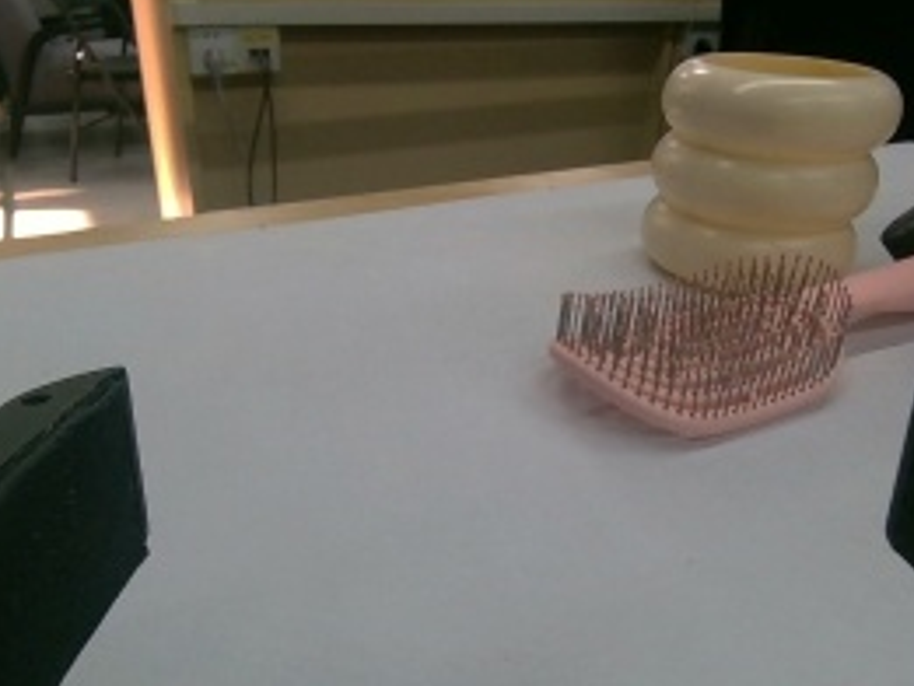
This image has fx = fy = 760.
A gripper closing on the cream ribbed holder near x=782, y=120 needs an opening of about 4 inches.
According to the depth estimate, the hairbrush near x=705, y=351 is 11 inches from the camera.
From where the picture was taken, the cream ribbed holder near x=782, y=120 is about 12 inches away.
